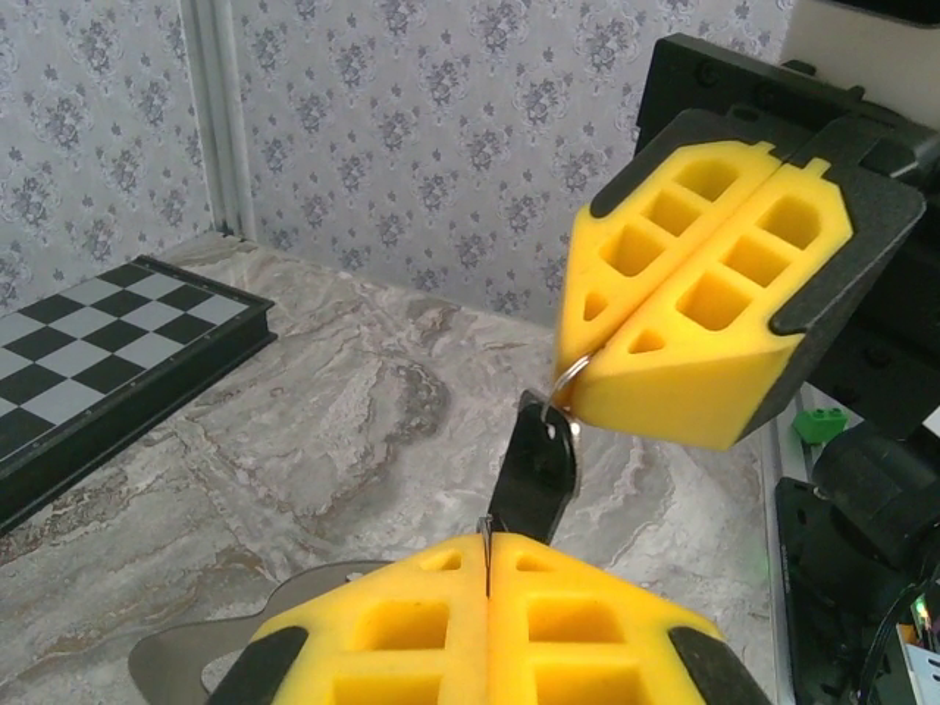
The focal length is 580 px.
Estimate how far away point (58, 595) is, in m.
0.355
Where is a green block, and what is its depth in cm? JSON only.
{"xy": [820, 425], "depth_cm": 55.3}
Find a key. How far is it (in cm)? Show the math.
Position in the image: (536, 483)
Opposite edges: (504, 457), (579, 479)
Apparent size = sqrt((579 - 504)^2 + (479 - 457)^2) = 78 px
Physical size ≈ 1.6 cm
Depth = focal length * physical size / apparent size = 580 * 1.6 / 78 = 11.9 cm
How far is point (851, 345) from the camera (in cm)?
14.5
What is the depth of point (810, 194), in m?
0.111
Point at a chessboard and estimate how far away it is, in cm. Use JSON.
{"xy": [106, 356], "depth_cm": 48.3}
